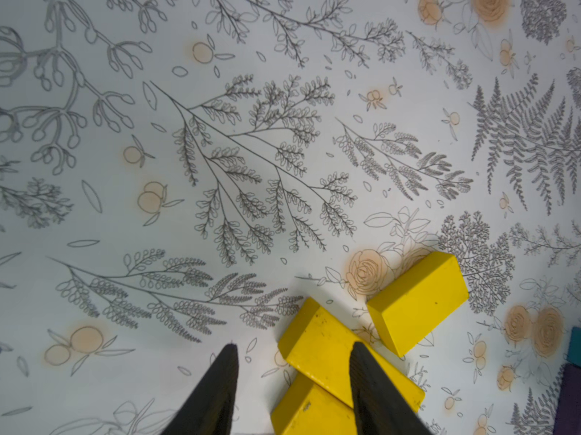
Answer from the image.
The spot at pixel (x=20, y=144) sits 9 cm from the camera.
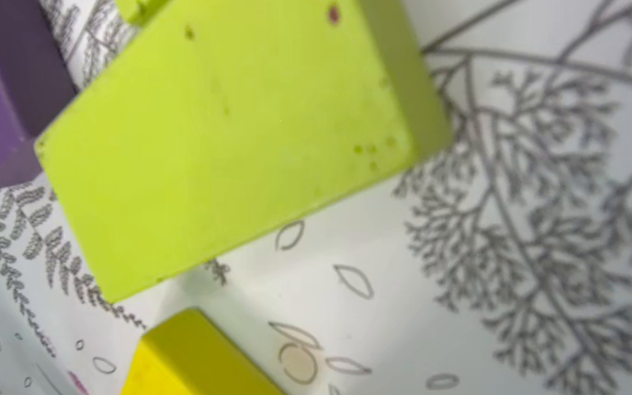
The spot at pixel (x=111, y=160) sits 7 cm from the camera.
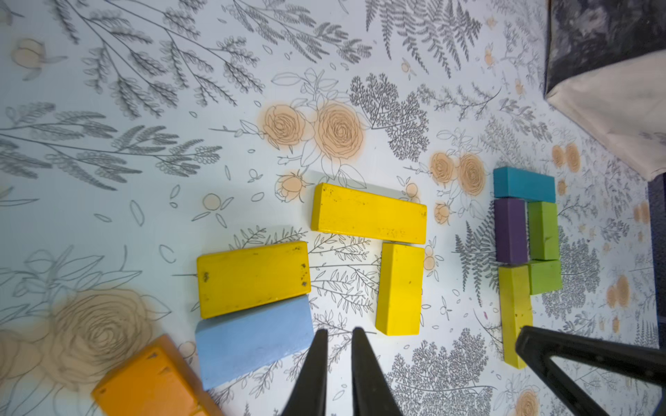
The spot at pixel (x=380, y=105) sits 19 cm from the camera.
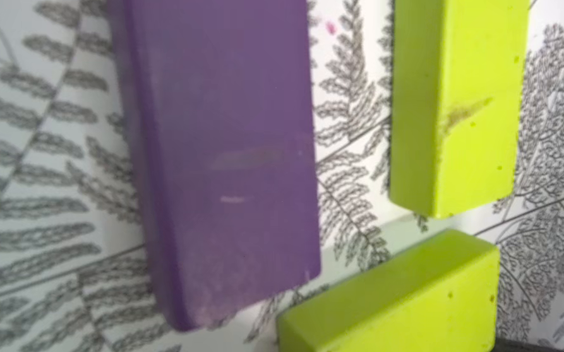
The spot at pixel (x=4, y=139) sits 6 cm from the camera.
